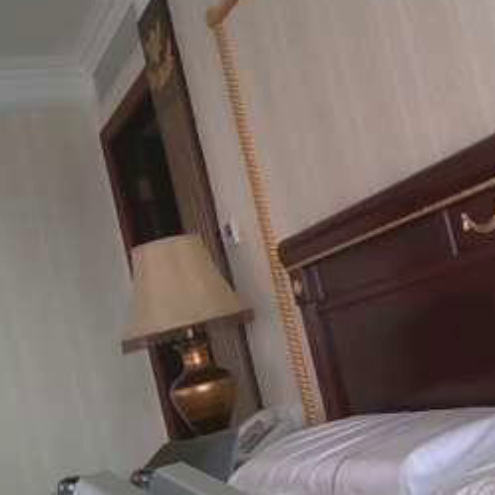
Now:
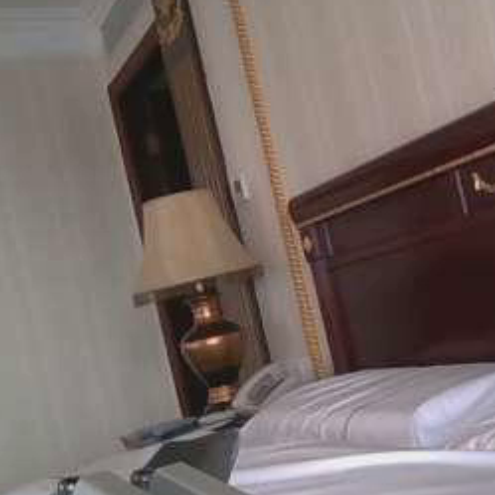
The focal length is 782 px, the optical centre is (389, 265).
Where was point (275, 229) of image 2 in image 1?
[265, 273]
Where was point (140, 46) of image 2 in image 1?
[130, 93]
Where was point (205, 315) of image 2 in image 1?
[195, 361]
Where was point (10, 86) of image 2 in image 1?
[2, 133]
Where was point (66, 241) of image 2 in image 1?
[57, 288]
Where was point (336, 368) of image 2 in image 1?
[328, 415]
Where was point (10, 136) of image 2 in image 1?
[1, 183]
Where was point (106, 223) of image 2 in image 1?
[97, 269]
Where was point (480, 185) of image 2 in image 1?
[468, 226]
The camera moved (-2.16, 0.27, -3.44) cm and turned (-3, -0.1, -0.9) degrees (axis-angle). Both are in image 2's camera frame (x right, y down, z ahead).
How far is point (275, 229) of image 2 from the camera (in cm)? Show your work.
Same point in image 1: (265, 273)
Lens distortion: small
Without the rotation = (265, 273) rotated by (3, 0.1, 0.9) degrees = (266, 230)
Disparity in x = 266 - 275 = -9 px, too small to triangulate
Depth ~ 252.9 cm
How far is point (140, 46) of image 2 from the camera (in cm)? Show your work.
Same point in image 1: (130, 93)
Lens distortion: small
Without the rotation = (130, 93) rotated by (3, 0.1, 0.9) degrees = (131, 46)
Disparity in x = 131 - 140 = -9 px, too small to triangulate
Depth ~ 324.5 cm
